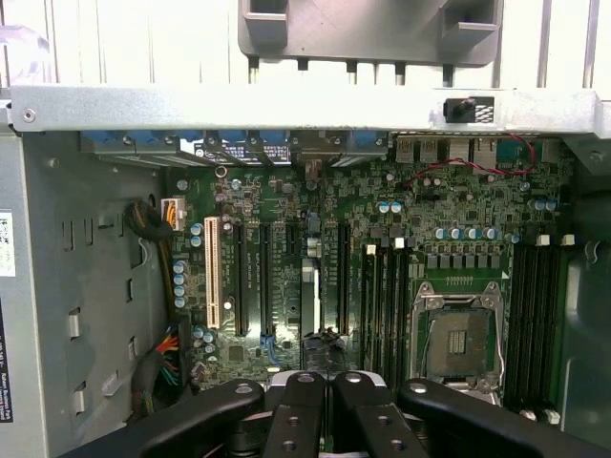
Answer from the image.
<question>Taking 42 cm as the threshold, is the gpu at (308, 296) beyond it from the camera? True or false?</question>
<answer>false</answer>
<question>Given 10 cm, is the surface at (429, 247) nearer the camera than that? True or false?</question>
<answer>false</answer>
<question>Quick one: depth of the surface at (382, 332)?</question>
<answer>30.6 cm</answer>
<question>What's the range from the camera to the surface at (575, 270)?</question>
<answer>30.3 cm</answer>
<question>Relative to the camera, is the surface at (167, 437) farther off than the surface at (504, 76)? True or false?</question>
<answer>false</answer>
<question>What's farther from the viewpoint: the surface at (294, 68) or the surface at (309, 143)?</question>
<answer>the surface at (294, 68)</answer>
